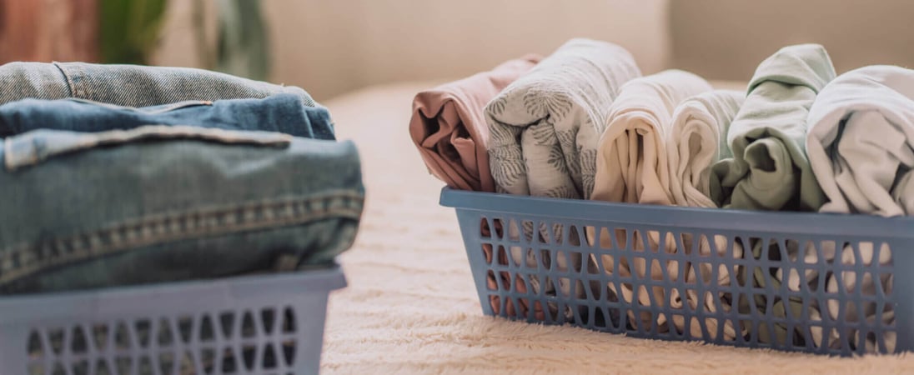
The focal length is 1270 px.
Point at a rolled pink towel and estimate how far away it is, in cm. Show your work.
Pixel: (460, 125)
Endpoints: (435, 176), (530, 54)
Size in pixels = sqrt((530 - 435)^2 + (176 - 54)^2) = 155 px
True size ≈ 10.3 cm
Distance from the camera = focal length * true size / size in pixels = 1270 * 10.3 / 155 = 84.4 cm
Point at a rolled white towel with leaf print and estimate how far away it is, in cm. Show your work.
Pixel: (557, 121)
Endpoints: (509, 192), (606, 44)
Size in pixels = sqrt((606 - 509)^2 + (192 - 44)^2) = 177 px
True size ≈ 11.4 cm
Distance from the camera = focal length * true size / size in pixels = 1270 * 11.4 / 177 = 81.8 cm
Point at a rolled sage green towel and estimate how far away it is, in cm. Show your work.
Pixel: (774, 135)
Endpoints: (752, 208), (801, 46)
Size in pixels = sqrt((801 - 752)^2 + (208 - 46)^2) = 169 px
True size ≈ 10.3 cm
Distance from the camera = focal length * true size / size in pixels = 1270 * 10.3 / 169 = 77.4 cm
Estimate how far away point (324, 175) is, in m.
0.667
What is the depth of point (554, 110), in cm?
79.9
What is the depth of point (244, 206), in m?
0.657
